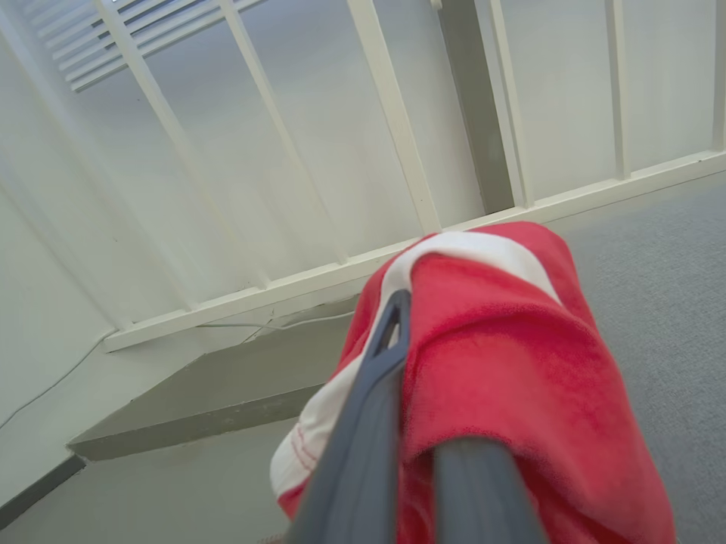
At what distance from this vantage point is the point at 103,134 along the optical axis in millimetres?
915

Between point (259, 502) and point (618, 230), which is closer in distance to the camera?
point (618, 230)

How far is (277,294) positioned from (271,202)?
0.975 feet

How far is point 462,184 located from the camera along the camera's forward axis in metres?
0.95

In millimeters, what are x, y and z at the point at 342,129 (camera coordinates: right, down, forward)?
(-47, -347, 911)

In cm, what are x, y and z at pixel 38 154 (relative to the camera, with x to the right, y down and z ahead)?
(-67.5, -24.6, 81.3)

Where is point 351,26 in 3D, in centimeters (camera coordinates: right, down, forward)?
(-2.5, -53.4, 80.2)

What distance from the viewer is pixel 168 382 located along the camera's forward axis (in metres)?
1.04

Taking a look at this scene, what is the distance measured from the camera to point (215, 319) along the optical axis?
2.935 feet

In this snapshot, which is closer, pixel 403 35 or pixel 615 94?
pixel 615 94

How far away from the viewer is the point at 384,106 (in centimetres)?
65.1

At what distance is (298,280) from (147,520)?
0.56 metres

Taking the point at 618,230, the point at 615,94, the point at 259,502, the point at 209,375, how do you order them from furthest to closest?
the point at 209,375 → the point at 259,502 → the point at 615,94 → the point at 618,230

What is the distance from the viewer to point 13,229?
81.5cm

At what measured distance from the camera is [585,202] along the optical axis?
68.2 centimetres

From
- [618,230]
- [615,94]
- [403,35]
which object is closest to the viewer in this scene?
[618,230]

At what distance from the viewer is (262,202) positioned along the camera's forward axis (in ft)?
3.35

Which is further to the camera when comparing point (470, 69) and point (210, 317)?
point (210, 317)

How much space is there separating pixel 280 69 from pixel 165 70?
0.865ft

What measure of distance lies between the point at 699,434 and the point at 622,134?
617 mm

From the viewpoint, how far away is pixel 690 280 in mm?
279

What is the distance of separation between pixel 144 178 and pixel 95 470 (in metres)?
0.73

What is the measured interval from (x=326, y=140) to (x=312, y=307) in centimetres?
47.7
